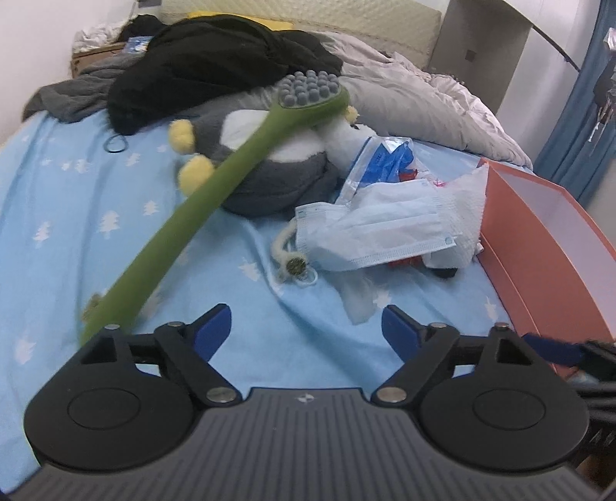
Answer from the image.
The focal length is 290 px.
Need depth of the grey quilt at (416,100) from the camera.
61.2cm

In this image, which is closer: the point at (171,76) or the white tissue at (466,204)?
the white tissue at (466,204)

How far is the blue bedsheet at (77,215) to the light blue face mask at (377,231)?
37.6cm

Estimate the distance between the camera and the light blue face mask at (377,231).
29.2cm

Could you estimate how far the grey plush penguin at (269,173) is from the camera?
30.6cm

Estimate depth: the long green brush at (216,185).
26.5cm

Find the depth of the blue bedsheet at (77,215).
28.8cm

